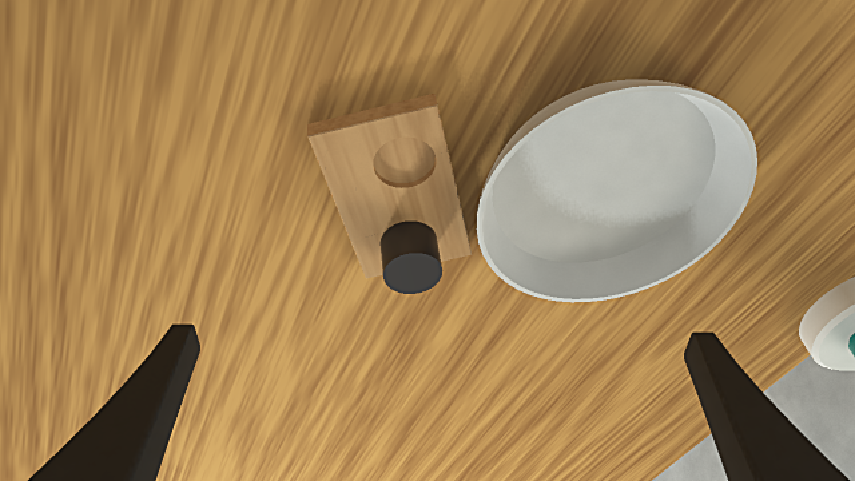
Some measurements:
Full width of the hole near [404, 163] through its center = 3.0cm
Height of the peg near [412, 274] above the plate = 2.3cm
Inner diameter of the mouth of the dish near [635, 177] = 13.4cm
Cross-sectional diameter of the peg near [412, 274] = 3.0cm
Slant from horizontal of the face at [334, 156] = 0°
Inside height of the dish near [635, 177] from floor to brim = 2.0cm
